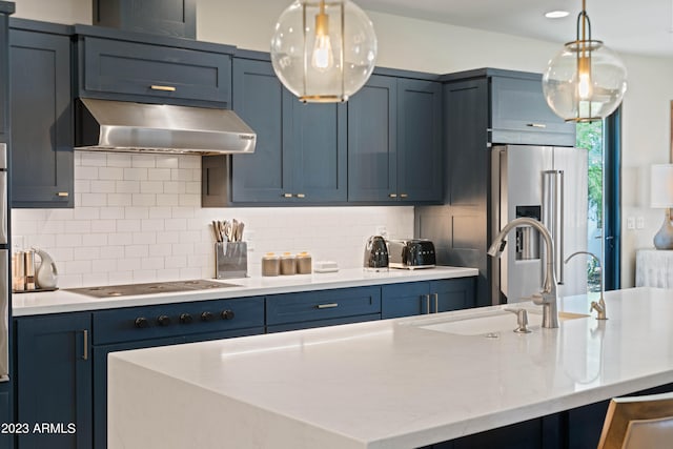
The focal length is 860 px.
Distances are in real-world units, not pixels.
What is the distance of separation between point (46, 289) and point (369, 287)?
192cm

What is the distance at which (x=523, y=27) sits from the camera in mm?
6727

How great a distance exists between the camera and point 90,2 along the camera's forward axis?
191 inches

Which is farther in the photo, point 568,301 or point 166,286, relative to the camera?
point 166,286

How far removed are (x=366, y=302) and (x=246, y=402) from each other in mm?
3249

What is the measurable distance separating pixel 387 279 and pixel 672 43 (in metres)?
3.77

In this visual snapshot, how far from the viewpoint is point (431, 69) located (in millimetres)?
6527

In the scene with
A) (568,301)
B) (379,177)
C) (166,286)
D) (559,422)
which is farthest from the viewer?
(379,177)

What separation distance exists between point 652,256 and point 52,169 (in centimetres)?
558

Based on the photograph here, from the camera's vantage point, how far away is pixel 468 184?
602 centimetres

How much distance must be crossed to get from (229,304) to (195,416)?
7.74ft

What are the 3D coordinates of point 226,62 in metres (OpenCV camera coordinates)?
(-0.64, -0.94, 4.99)

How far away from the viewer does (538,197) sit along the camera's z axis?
235 inches

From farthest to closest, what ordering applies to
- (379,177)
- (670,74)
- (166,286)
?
(670,74) → (379,177) → (166,286)

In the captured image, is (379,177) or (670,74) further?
(670,74)

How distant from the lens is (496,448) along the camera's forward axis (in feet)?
8.74

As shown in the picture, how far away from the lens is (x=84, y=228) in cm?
483

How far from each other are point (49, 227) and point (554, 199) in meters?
3.39

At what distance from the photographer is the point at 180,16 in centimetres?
484

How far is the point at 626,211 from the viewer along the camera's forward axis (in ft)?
26.4

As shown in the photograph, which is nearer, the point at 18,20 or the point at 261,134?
the point at 18,20

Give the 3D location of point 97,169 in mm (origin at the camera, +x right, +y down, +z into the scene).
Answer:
(-1356, -310, 4855)

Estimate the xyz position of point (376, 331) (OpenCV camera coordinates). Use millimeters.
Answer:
(151, 400, 3193)
